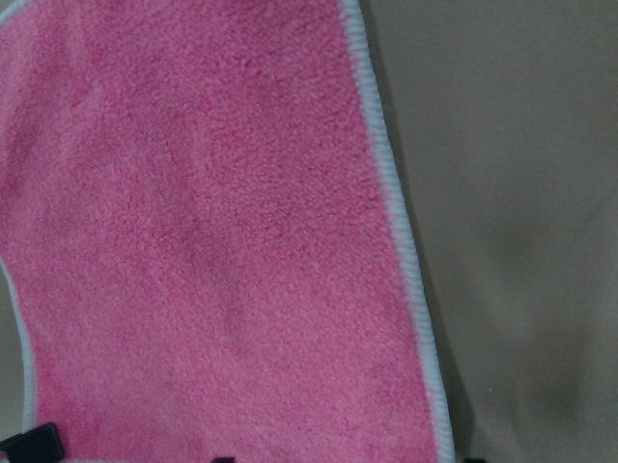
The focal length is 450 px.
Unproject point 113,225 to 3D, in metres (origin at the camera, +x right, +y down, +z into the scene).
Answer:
(-0.091, -0.002, 0.207)

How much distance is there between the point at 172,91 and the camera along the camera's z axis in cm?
17.4

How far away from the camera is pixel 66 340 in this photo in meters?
0.247

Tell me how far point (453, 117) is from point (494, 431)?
105mm

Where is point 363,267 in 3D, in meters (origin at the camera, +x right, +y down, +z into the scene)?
(0.019, 0.013, 0.155)

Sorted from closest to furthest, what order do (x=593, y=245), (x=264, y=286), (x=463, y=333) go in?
1. (x=593, y=245)
2. (x=463, y=333)
3. (x=264, y=286)

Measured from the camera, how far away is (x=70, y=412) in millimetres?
254

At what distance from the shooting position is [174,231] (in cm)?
19.1

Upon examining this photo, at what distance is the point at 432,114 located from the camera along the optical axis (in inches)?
5.32

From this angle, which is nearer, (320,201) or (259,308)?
(320,201)

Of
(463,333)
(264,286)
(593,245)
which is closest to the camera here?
(593,245)

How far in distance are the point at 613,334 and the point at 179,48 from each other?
173 millimetres

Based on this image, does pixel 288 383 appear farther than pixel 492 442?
Yes

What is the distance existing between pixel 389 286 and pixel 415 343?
0.071 ft

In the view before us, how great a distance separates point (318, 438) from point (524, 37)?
0.523ft

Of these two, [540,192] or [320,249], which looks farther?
[320,249]

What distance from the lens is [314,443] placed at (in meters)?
0.182

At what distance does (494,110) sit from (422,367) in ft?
0.284

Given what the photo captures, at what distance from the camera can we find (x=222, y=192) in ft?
0.570

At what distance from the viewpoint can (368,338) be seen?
0.159 meters

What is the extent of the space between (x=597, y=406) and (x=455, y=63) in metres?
0.111

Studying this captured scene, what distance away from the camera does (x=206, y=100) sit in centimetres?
16.8

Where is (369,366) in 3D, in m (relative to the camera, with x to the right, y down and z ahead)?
(0.022, 0.050, 0.162)
